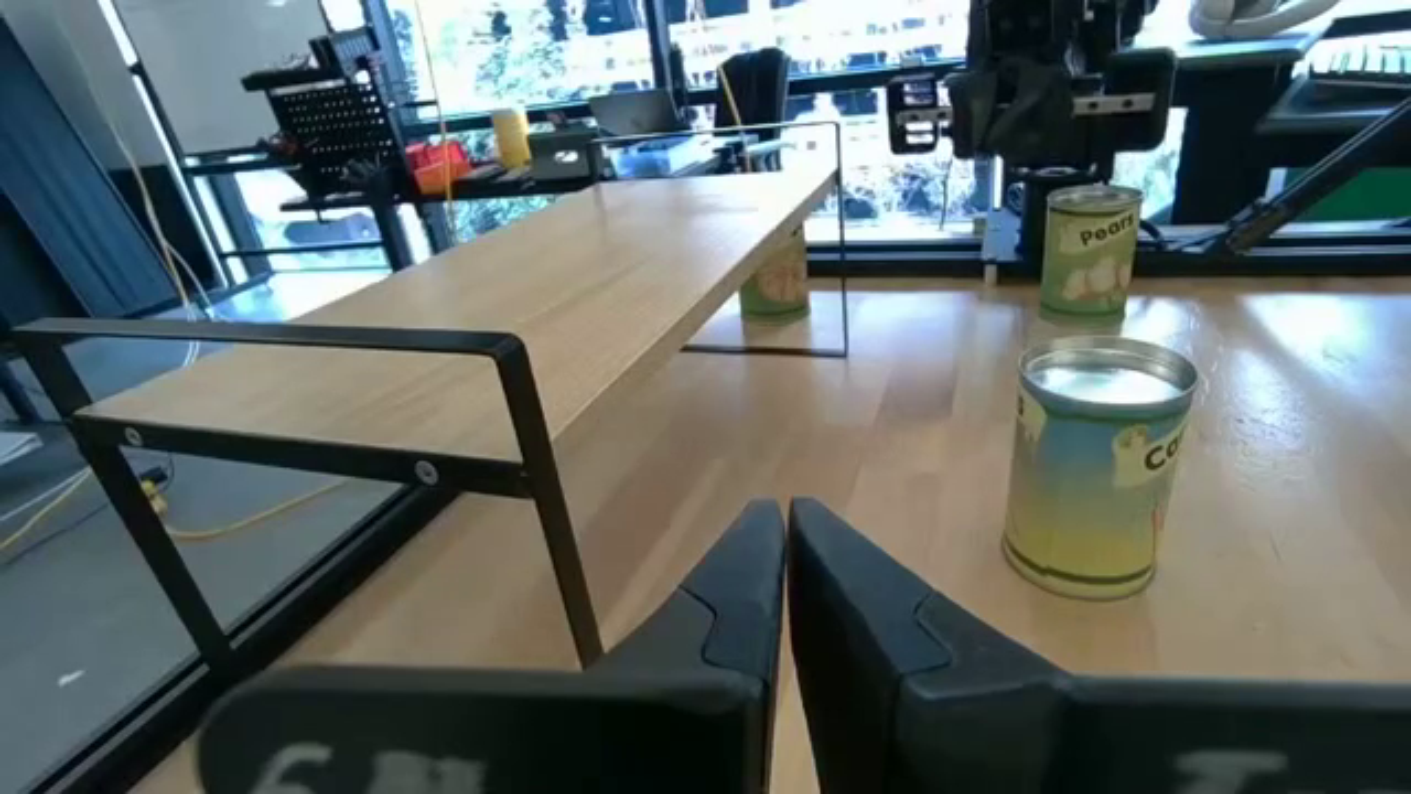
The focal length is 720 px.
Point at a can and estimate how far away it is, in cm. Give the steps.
Position in the image: (1105, 384)
Edge pixels: (1058, 593), (1116, 339)
Apparent size = sqrt((1116 - 1058)^2 + (593 - 339)^2) = 261 px
Real size ≈ 11.6 cm
Distance = focal length * real size / apparent size = 720 * 11.6 / 261 = 32.0 cm
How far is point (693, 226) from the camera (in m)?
0.400
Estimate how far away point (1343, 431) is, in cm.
40.5
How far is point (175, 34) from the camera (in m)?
2.732
